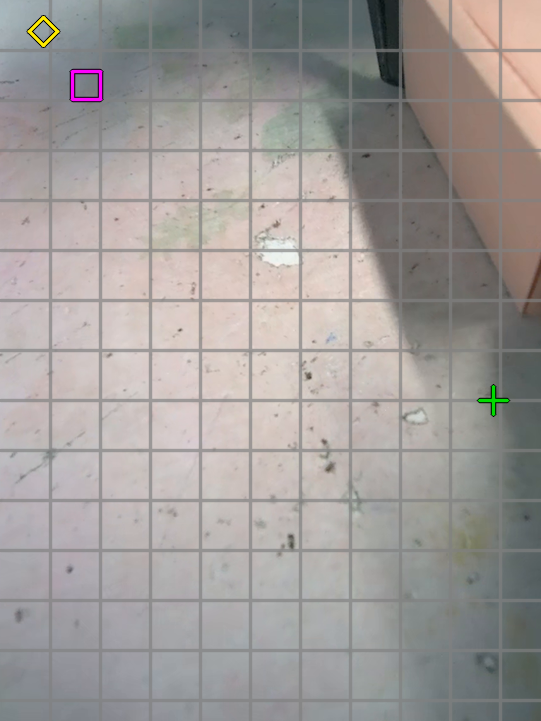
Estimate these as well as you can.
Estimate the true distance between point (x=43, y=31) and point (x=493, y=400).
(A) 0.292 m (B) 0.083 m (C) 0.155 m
(A)
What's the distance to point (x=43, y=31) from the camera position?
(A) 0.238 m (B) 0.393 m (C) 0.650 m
(A)
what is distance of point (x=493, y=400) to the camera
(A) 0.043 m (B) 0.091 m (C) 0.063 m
(B)
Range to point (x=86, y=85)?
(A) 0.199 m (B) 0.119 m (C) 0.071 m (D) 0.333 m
(A)
